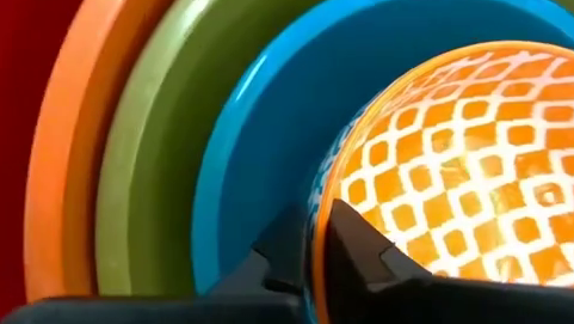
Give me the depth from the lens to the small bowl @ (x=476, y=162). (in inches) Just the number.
5.7
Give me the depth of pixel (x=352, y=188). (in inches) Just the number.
5.3
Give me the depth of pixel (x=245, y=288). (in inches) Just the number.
2.4
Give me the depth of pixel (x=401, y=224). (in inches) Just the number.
5.5
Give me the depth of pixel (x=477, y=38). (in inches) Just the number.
5.1
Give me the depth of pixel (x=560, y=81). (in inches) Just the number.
5.0
